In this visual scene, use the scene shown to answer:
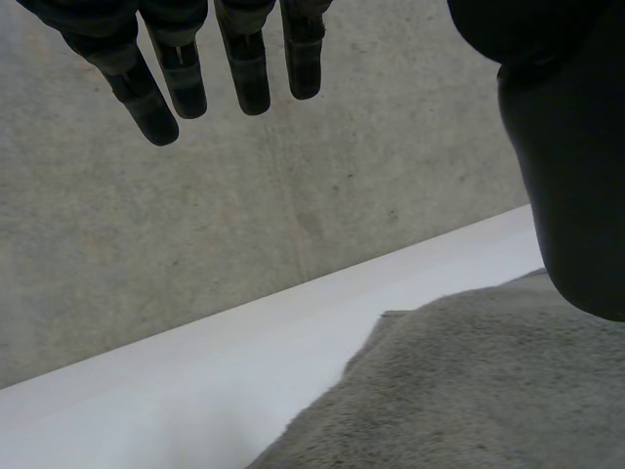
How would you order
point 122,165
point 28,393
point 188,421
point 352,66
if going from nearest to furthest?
point 188,421
point 28,393
point 122,165
point 352,66

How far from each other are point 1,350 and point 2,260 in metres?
0.123

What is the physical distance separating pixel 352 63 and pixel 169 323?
0.564 meters

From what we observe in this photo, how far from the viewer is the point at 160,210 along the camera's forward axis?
23.31 inches

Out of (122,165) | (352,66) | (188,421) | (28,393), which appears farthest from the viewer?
(352,66)

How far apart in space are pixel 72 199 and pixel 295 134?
363 millimetres

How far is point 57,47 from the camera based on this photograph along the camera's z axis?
525mm

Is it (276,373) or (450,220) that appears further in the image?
(450,220)

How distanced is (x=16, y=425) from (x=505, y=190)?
0.972 m

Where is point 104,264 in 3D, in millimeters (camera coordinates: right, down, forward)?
(-309, 39, 564)

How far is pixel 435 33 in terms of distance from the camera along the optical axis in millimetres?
798

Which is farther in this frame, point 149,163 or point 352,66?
point 352,66

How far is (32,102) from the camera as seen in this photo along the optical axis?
517mm

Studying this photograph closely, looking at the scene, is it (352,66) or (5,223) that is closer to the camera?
(5,223)

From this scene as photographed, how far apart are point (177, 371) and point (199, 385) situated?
5.9cm

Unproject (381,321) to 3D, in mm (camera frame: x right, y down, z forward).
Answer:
(80, 100, 455)

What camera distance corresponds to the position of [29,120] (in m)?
0.517

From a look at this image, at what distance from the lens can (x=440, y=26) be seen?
2.635 ft

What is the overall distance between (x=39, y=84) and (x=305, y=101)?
397 mm

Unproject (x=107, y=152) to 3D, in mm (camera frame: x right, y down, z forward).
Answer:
(-301, -124, 558)

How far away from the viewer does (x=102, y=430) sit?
358 millimetres

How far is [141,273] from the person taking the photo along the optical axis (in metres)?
0.585

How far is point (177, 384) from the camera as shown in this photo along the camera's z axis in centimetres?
41.6
